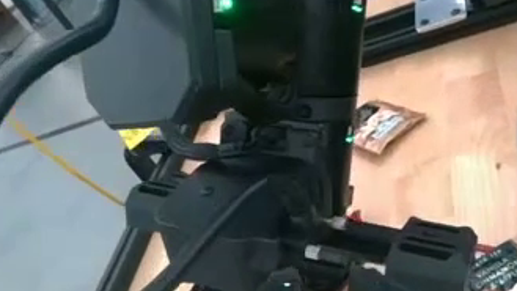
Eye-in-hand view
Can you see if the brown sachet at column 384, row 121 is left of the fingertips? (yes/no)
no
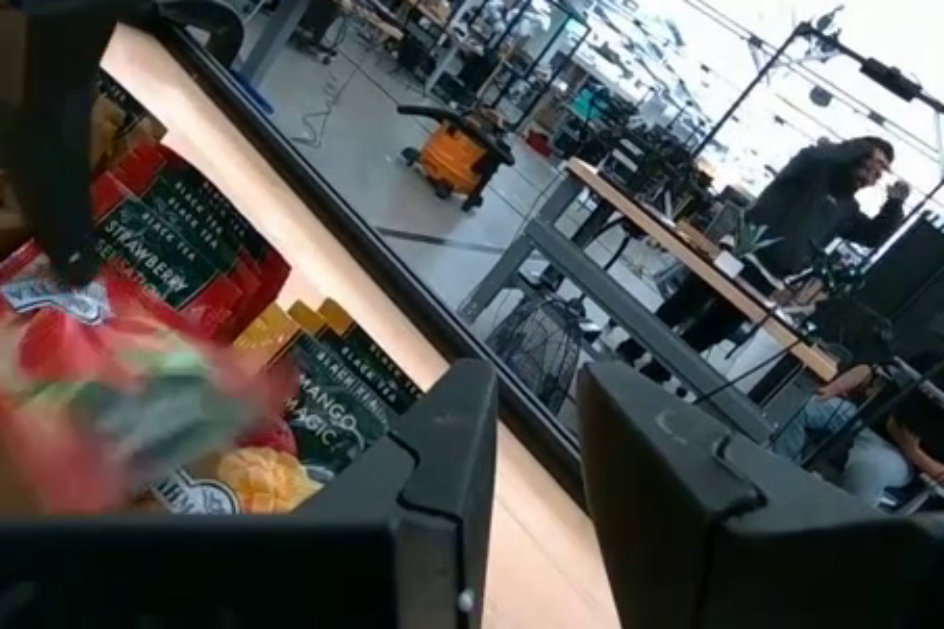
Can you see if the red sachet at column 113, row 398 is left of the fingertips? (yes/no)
yes
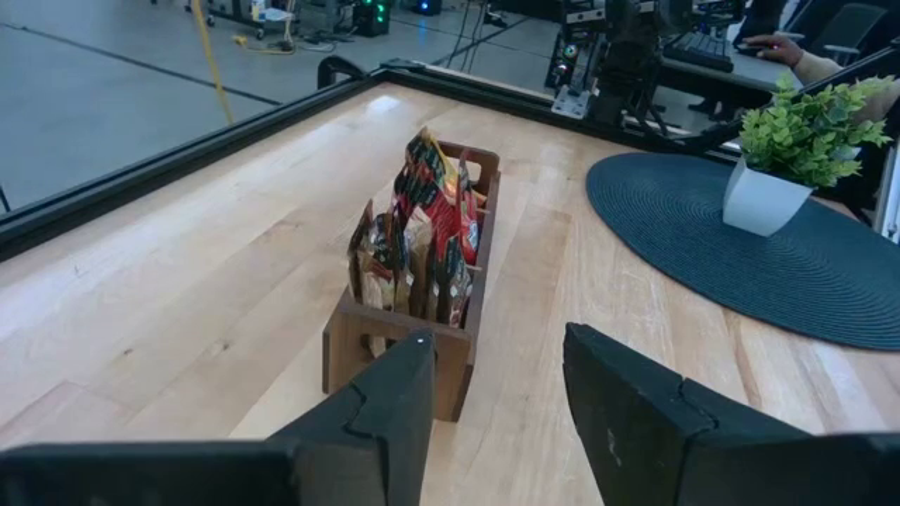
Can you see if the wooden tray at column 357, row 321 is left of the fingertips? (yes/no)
yes
